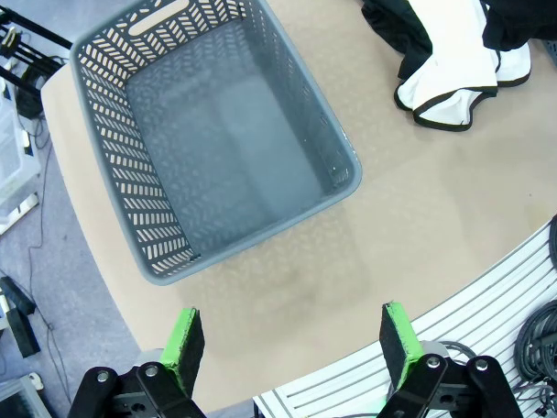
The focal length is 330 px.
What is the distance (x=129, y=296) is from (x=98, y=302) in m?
1.169

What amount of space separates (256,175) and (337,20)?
24.6cm

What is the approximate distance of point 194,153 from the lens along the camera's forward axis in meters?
0.414

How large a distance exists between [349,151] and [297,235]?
157 mm

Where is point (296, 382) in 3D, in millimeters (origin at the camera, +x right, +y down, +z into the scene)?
(31, 312, 540)

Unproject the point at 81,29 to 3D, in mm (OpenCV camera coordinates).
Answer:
(-1078, -976, 1395)

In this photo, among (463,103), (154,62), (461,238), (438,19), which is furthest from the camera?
(154,62)

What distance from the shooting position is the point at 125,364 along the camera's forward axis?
133.5cm

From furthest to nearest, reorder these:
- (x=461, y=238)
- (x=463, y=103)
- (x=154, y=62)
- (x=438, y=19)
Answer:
(x=154, y=62)
(x=461, y=238)
(x=463, y=103)
(x=438, y=19)

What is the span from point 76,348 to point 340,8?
1.769 meters

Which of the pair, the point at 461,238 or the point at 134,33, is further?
the point at 461,238

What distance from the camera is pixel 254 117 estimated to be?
1.339 feet

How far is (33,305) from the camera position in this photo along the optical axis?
137.0 centimetres

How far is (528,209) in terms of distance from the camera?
0.379 meters

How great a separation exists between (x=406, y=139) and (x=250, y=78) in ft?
0.710

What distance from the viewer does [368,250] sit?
0.398 metres

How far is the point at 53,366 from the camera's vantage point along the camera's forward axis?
1.366 metres

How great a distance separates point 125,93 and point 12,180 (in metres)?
1.408

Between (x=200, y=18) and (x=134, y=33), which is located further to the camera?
(x=200, y=18)

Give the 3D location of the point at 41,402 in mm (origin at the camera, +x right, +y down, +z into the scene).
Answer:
(-1320, 1079, 1262)

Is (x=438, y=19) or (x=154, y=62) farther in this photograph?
(x=154, y=62)

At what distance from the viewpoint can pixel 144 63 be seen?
414 millimetres

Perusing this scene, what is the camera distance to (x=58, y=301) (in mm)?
1367
